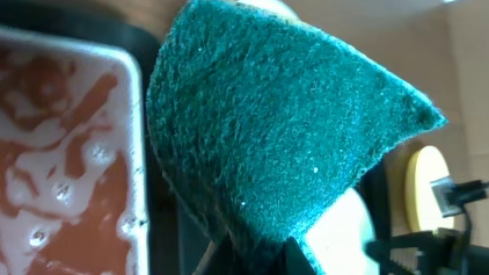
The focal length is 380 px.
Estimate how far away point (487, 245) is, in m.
0.869
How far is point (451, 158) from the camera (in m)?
0.813
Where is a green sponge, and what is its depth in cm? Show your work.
Pixel: (279, 114)
Edges: (167, 178), (341, 41)
Size in pixels = sqrt((341 - 167)**2 + (178 - 41)**2) = 221 px
Actual size ~ 5.6 cm
Depth = focal length * actual size / size in pixels = 380 * 5.6 / 221 = 9.6 cm
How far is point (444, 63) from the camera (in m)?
0.916
